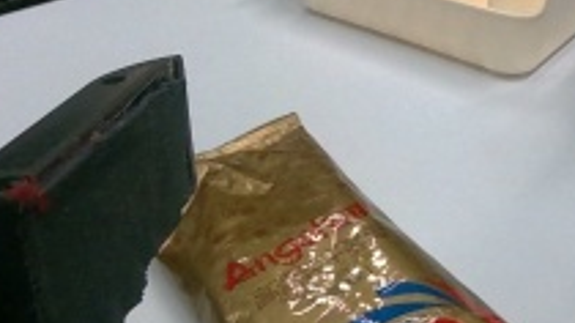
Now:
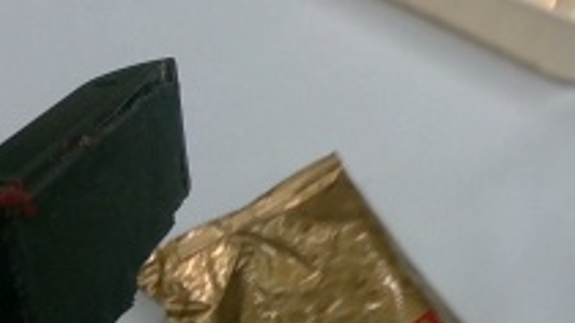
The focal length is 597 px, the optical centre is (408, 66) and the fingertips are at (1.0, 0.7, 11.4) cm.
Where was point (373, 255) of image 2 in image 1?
[316, 170]
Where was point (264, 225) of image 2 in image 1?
[230, 157]
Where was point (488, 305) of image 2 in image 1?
[420, 220]
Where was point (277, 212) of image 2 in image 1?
[242, 150]
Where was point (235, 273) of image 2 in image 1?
[202, 185]
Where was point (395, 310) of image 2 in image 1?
[329, 202]
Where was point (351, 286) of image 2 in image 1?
[295, 189]
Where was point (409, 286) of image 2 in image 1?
[342, 187]
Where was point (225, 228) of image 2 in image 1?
[199, 160]
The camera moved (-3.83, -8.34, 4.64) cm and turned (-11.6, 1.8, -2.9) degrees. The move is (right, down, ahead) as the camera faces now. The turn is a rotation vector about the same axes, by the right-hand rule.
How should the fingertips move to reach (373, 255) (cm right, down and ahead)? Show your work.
Same point in image 1: (316, 170)
Lens distortion: small
Without the rotation = (316, 170) rotated by (11.6, -1.8, 2.9) degrees = (296, 43)
Shift in y = 43 - 255 = -212 px
Pixels from centre = 43 - 66 = -23 px
Depth = (focal length * move down - pixels from centre * move ahead) / shift = (597 * (-8.34) - (-23) * 4.64) / (-212) = (-4978.98 - (-106.72)) / (-212) = -4872.26 / (-212) = 23.0 cm
Right of the camera = (x - centre x) * depth / focal length = (373 - 408) * 23.0 / 597 = -1.3 cm
Down from the camera = (y - centre y) * depth / focal length = (255 - 66) * 23.0 / 597 = 7.3 cm
Offset = (right, down, depth) - fingertips = (-1.3, 7.3, 23.0) - (1.0, 0.7, 11.4) = (-2.3, 6.6, 11.6) cm
Between the fingers? no
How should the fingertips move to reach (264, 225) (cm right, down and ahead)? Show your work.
Same point in image 1: (230, 157)
Lens distortion: small
Without the rotation = (230, 157) rotated by (11.6, -1.8, 2.9) degrees = (210, 26)
Shift in y = 26 - 225 = -199 px
Pixels from centre = 26 - 66 = -40 px
Depth = (focal length * move down - pixels from centre * move ahead) / shift = (597 * (-8.34) - (-40) * 4.64) / (-199) = (-4978.98 - (-185.6)) / (-199) = -4793.38 / (-199) = 24.1 cm
Right of the camera = (x - centre x) * depth / focal length = (264 - 408) * 24.1 / 597 = -5.8 cm
Down from the camera = (y - centre y) * depth / focal length = (225 - 66) * 24.1 / 597 = 6.4 cm
Offset = (right, down, depth) - fingertips = (-5.8, 6.4, 24.1) - (1.0, 0.7, 11.4) = (-6.8, 5.7, 12.7) cm
Between the fingers? no
